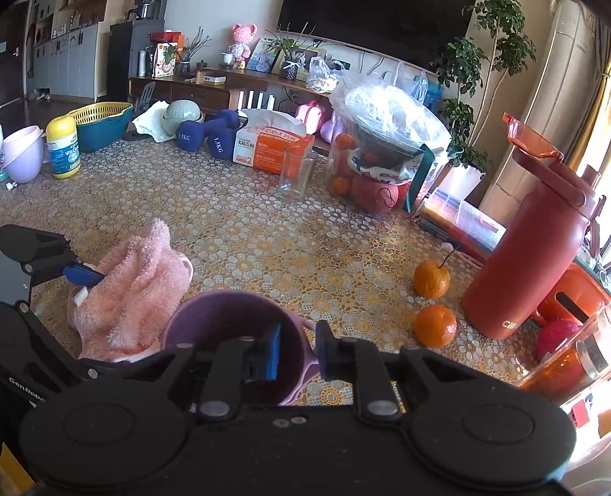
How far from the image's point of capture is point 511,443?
0.04 m

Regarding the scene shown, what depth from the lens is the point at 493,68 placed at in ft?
3.45

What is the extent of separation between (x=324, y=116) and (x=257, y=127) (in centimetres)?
134.8

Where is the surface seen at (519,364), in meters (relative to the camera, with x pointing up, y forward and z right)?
(-0.148, 0.293, 0.311)

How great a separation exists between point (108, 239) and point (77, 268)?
134 mm

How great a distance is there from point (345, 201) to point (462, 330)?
291 millimetres

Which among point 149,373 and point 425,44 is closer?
point 149,373

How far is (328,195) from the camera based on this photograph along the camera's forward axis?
492 millimetres

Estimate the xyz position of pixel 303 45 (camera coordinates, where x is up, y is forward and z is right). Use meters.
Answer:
(1.469, 1.543, 0.027)

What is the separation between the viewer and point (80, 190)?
14.20 inches

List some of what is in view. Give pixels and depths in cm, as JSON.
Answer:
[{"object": "cloth", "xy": [134, 282], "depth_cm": 20.9}, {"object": "cup", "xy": [214, 324], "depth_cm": 16.5}]

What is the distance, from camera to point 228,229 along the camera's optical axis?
366 millimetres

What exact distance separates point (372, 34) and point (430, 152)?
1.57 meters

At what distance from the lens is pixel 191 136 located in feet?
1.62

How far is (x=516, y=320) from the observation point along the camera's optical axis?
0.28m

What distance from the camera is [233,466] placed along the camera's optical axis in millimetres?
39

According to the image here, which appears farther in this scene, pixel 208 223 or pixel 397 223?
pixel 397 223
